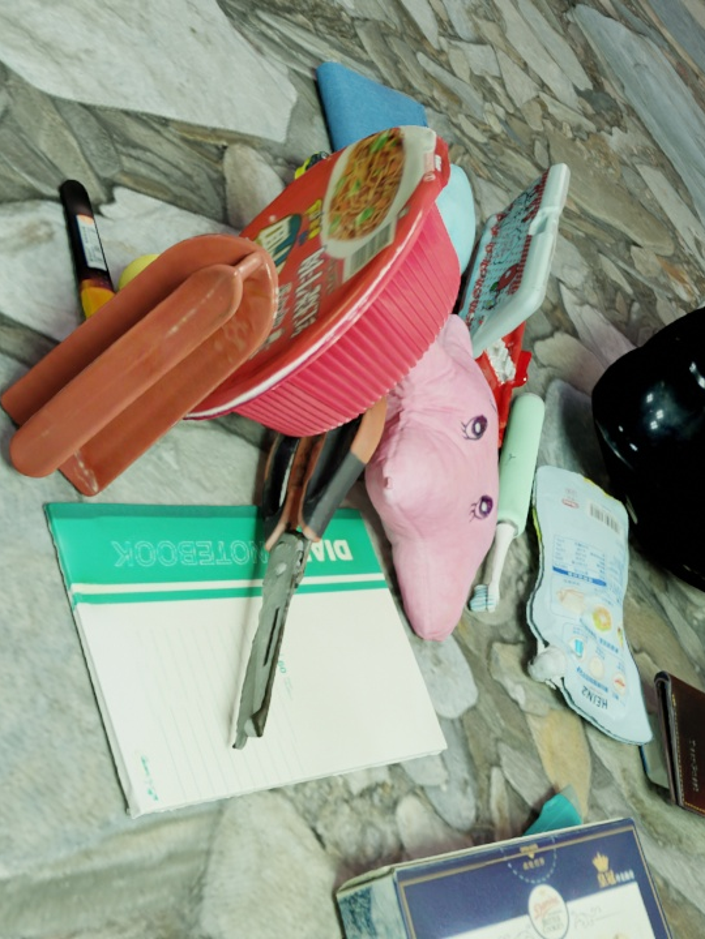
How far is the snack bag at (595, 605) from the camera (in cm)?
82.4
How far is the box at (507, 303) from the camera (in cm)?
86.6
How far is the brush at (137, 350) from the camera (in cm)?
53.3
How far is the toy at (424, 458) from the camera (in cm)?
69.4
